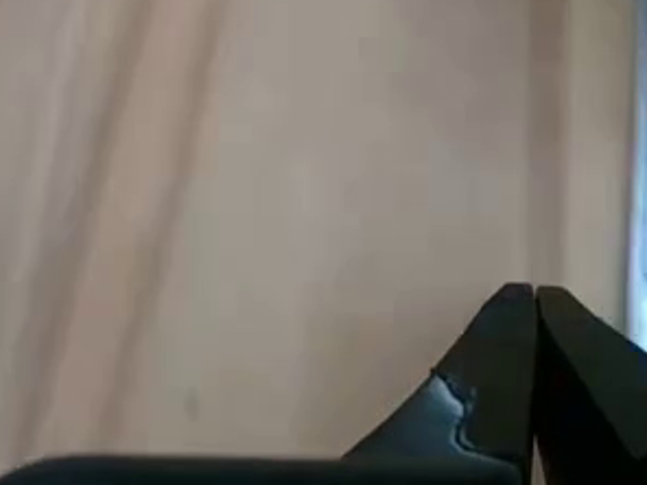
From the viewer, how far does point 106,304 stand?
0.474 feet

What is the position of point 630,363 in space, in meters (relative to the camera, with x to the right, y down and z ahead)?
(0.033, 0.013, 0.072)

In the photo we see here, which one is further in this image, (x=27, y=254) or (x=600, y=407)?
(x=27, y=254)

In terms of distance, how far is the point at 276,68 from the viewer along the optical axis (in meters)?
0.142

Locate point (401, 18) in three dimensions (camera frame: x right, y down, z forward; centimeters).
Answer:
(1.5, -4.4, 13.6)

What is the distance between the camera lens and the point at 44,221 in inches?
5.79

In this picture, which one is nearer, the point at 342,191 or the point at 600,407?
the point at 600,407

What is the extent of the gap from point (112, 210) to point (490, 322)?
86 millimetres

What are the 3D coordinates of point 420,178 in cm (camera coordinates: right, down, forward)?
(1.9, -1.2, 13.4)

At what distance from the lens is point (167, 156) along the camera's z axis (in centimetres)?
14.5

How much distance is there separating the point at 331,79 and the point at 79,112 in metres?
0.049

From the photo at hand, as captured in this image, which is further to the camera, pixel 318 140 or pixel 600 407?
pixel 318 140

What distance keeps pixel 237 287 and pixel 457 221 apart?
0.044 meters

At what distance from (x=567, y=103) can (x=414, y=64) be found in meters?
0.031

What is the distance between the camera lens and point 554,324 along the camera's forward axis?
0.085 metres

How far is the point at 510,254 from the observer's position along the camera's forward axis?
127mm

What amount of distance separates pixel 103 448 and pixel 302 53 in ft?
0.267

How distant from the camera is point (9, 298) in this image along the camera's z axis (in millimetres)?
146

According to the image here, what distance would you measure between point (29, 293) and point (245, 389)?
44 mm

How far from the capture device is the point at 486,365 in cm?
7.5

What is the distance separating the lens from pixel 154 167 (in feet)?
0.478
